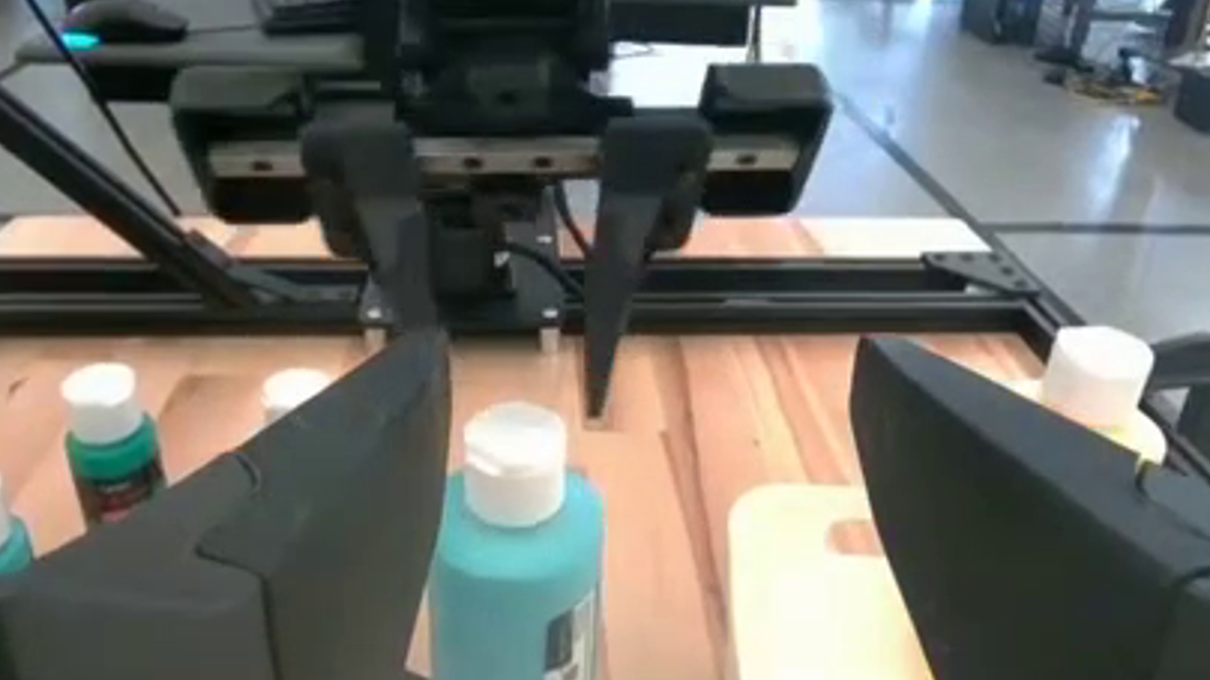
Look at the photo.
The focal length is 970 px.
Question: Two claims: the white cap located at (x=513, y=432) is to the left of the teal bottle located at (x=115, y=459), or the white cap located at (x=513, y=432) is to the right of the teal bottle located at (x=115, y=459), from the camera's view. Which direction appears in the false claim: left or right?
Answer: left

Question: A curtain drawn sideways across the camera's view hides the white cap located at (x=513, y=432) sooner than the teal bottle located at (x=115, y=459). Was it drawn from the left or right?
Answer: right

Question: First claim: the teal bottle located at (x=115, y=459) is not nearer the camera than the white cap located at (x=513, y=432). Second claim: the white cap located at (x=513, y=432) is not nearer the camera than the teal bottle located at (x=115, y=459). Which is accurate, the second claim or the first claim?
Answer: the first claim

